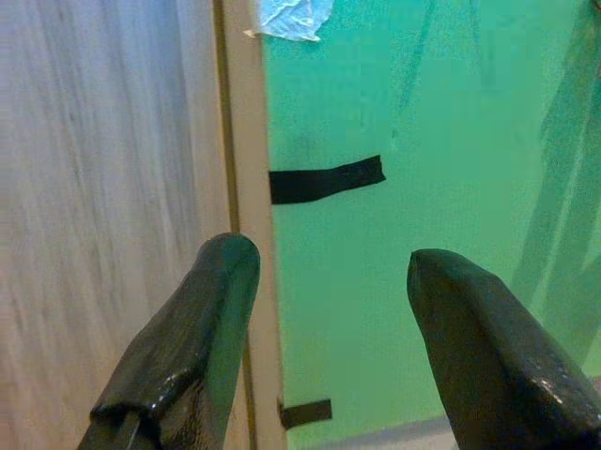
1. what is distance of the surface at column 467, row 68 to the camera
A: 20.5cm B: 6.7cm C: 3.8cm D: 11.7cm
A
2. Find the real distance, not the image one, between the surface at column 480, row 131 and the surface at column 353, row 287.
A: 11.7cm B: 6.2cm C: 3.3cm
A
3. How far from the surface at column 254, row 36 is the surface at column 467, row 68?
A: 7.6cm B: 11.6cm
B
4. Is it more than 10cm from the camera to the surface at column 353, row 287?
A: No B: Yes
B
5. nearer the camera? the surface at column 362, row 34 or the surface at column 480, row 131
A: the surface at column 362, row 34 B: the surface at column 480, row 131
A
